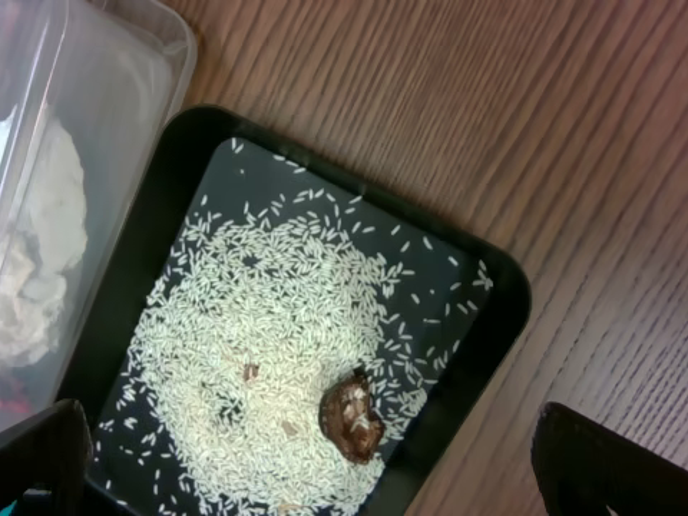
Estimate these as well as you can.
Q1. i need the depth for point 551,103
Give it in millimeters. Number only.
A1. 228

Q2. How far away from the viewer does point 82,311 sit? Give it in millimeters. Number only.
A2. 260

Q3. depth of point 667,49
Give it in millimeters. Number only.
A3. 218

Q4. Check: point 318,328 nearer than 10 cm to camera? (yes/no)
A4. no

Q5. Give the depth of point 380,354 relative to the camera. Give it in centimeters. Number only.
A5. 25.4

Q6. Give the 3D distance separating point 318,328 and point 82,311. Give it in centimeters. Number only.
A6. 13.9

